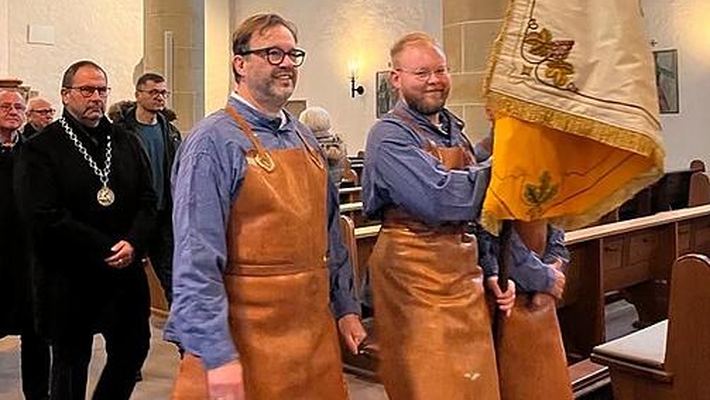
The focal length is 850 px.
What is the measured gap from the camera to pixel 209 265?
6.56 feet

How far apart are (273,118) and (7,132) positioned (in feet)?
8.15

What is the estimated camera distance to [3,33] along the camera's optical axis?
13480mm

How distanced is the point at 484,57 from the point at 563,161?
5914mm

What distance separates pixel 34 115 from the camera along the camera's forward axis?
4.67m

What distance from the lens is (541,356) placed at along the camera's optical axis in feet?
8.93

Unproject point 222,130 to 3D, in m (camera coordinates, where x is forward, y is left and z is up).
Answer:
(2.12, 0.33, 0.17)

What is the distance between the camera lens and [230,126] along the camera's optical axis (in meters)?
2.14

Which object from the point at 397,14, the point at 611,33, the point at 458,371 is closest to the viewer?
the point at 611,33

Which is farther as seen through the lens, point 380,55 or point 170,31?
point 380,55

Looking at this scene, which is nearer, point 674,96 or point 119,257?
point 119,257

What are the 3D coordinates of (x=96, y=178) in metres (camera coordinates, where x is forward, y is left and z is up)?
(3.25, 1.00, 0.08)

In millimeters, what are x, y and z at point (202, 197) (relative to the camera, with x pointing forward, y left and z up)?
(2042, 368, 7)

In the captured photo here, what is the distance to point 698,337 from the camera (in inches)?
138

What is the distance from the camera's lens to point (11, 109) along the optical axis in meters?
4.12

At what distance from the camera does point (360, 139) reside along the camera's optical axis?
1418 centimetres

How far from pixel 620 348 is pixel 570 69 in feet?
6.87

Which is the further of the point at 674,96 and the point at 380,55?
the point at 380,55

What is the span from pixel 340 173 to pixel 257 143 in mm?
3647

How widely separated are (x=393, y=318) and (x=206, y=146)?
31.9 inches

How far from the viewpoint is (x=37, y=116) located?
15.3ft

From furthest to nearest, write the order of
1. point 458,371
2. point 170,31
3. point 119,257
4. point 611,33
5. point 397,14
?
1. point 397,14
2. point 170,31
3. point 119,257
4. point 458,371
5. point 611,33

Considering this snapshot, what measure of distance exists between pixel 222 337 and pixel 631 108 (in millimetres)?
1089
